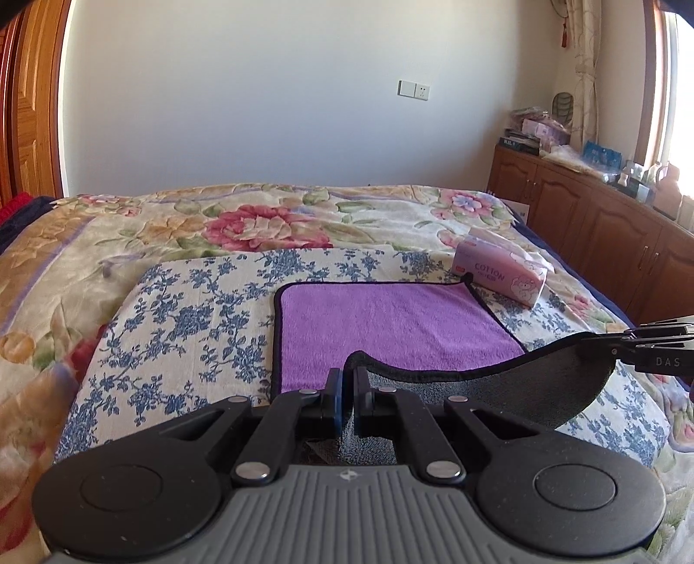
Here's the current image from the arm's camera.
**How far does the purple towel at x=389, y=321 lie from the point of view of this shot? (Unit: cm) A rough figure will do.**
It's roughly 39 centimeters from the lens.

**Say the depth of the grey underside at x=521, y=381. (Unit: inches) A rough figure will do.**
Approximately 9 inches.

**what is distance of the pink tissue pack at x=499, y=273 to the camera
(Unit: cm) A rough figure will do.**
The depth is 48 centimeters.

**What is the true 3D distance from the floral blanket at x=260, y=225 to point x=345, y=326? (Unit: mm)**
That's roughly 410 millimeters.

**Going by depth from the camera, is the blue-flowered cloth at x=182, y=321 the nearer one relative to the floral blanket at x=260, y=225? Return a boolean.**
true

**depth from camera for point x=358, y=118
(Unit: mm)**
It's about 1478 millimeters away.

